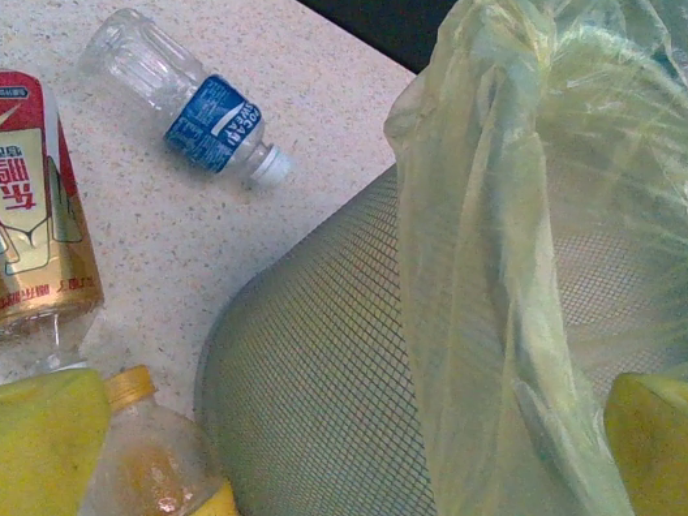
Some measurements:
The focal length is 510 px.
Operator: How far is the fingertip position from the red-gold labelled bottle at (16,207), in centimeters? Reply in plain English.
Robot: Straight-line range from the fingertips to the red-gold labelled bottle at (16,207): 23.9 cm.
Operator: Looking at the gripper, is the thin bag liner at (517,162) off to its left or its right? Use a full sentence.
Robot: To center on the thin bag liner at (517,162), the arm must translate right.
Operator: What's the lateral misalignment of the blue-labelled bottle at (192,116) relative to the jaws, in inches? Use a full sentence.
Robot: With respect to the gripper tips, the lateral displacement of the blue-labelled bottle at (192,116) is 4.5 in left.
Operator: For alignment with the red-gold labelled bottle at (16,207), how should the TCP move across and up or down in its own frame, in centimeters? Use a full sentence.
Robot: To line the gripper up with the red-gold labelled bottle at (16,207) in its own frame, it should move 17.4 cm left and 4.2 cm down.
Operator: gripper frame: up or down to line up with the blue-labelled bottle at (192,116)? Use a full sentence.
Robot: For pointing at the blue-labelled bottle at (192,116), the required vertical shift in the end effector's frame is down.
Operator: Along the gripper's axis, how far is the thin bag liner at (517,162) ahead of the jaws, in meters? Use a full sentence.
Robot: Along where the gripper points, the separation between its tips and the thin bag liner at (517,162) is 0.045 m.
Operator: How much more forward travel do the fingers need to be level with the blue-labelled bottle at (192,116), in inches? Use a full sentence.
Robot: The fingertips would draw level with the blue-labelled bottle at (192,116) after a forward move of 10.8 in.
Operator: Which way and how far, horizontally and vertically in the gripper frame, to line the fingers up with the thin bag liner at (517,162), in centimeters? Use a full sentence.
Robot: To line the gripper up with the thin bag liner at (517,162) in its own frame, it should move 3.8 cm right and 2.9 cm up.
